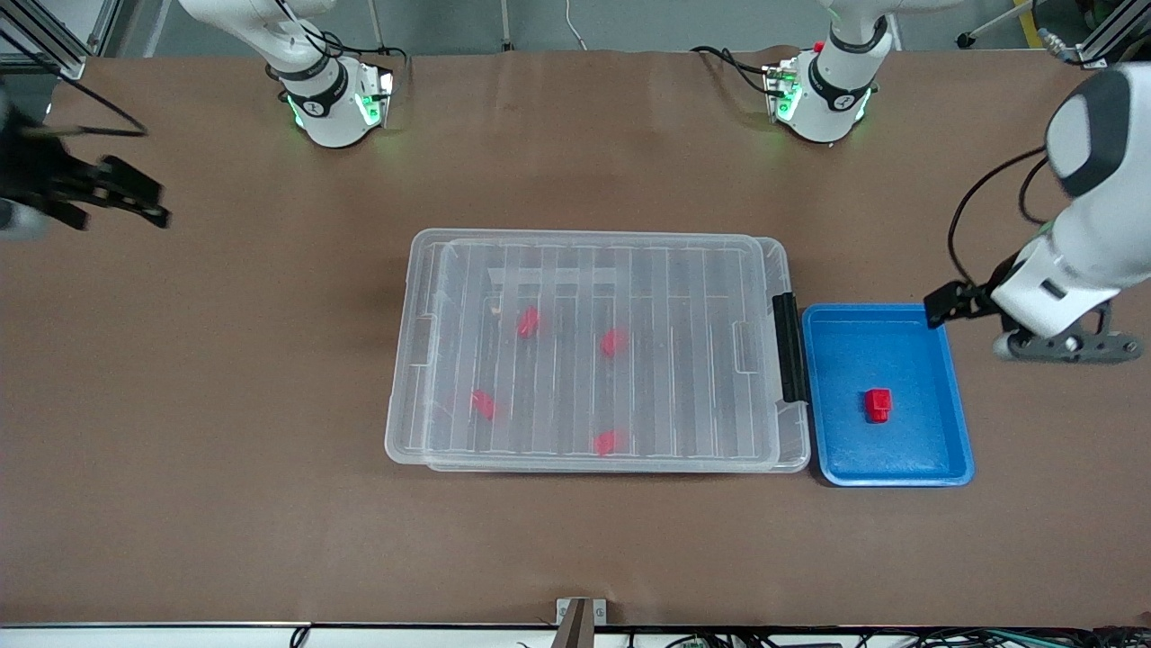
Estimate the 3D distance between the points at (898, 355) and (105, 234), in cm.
160.3
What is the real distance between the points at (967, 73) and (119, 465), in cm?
192.5
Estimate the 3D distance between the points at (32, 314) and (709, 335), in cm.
129.6
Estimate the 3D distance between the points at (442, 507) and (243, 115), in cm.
99.2
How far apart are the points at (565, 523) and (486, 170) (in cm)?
74.4
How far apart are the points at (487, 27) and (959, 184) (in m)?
1.992
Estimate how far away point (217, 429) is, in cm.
108.4
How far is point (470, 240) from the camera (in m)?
1.001
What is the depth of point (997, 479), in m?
1.034
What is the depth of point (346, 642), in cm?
96.5
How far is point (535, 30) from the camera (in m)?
2.507
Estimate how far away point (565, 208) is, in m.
1.242
